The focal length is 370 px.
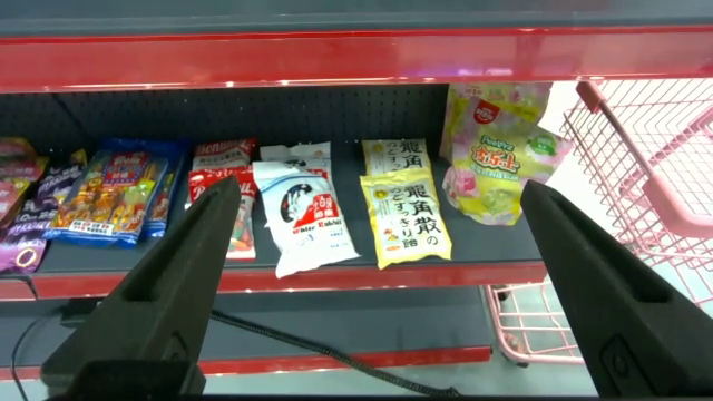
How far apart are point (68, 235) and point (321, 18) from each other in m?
0.562

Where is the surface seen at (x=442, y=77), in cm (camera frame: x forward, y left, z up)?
(27.4, -6.5, 9.7)

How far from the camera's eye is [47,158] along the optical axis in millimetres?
714

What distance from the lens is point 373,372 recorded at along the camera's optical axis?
81.3 cm

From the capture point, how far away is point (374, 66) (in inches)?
10.58

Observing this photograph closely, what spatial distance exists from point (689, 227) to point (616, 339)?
1.458ft

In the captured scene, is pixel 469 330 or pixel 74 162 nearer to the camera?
pixel 74 162

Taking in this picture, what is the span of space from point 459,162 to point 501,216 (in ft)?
0.383

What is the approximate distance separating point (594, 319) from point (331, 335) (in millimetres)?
827

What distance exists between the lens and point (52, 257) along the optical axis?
22.99 inches

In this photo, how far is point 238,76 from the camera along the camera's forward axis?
272 millimetres

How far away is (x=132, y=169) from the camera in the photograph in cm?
65.0

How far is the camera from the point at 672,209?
0.417 m

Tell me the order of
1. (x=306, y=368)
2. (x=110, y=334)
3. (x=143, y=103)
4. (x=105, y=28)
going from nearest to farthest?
(x=110, y=334) → (x=105, y=28) → (x=143, y=103) → (x=306, y=368)

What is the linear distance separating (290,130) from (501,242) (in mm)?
429

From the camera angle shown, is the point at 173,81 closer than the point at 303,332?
Yes

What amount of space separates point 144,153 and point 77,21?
1.483 ft

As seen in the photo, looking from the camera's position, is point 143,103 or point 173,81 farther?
point 143,103

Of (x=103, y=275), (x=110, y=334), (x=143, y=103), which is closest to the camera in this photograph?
(x=110, y=334)

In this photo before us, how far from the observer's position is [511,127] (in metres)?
0.538

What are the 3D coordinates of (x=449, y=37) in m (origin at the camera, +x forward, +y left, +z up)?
(0.261, -0.067, 0.121)

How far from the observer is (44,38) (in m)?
0.262

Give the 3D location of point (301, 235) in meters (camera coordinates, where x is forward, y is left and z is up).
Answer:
(0.564, 0.082, -0.043)
